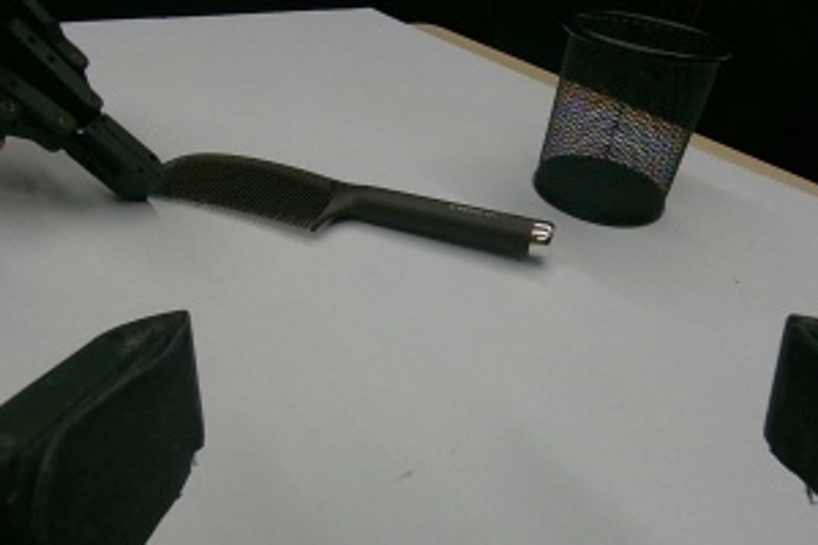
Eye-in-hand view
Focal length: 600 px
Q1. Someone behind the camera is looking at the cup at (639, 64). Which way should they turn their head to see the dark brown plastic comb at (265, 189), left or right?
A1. left

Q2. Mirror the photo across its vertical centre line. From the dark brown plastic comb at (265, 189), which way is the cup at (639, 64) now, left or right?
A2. left

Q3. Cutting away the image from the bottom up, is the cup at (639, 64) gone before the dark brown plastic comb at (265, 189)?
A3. no

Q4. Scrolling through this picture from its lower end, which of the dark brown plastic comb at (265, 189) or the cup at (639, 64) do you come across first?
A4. the dark brown plastic comb

